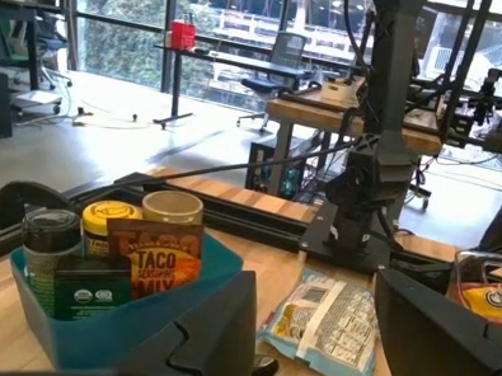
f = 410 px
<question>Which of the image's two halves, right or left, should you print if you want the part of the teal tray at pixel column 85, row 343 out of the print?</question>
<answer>right</answer>
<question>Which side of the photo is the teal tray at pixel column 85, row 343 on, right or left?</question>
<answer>left</answer>
